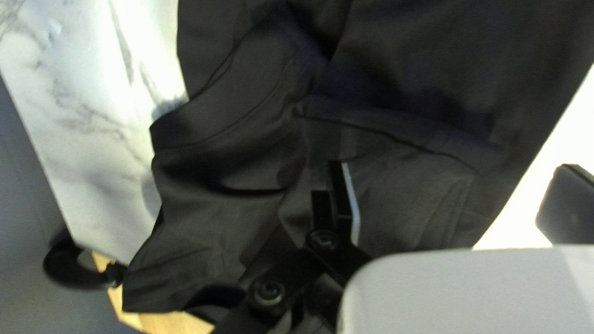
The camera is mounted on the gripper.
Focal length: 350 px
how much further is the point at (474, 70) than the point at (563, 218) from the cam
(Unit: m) It's 0.027 metres farther away.
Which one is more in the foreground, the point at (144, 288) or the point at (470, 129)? The point at (470, 129) is closer to the camera.
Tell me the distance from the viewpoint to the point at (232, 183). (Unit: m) The point at (232, 183) sits about 0.216 metres away.
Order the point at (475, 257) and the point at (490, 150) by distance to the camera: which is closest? It looks like the point at (475, 257) is nearer.
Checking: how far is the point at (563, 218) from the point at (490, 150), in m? ~0.043 metres
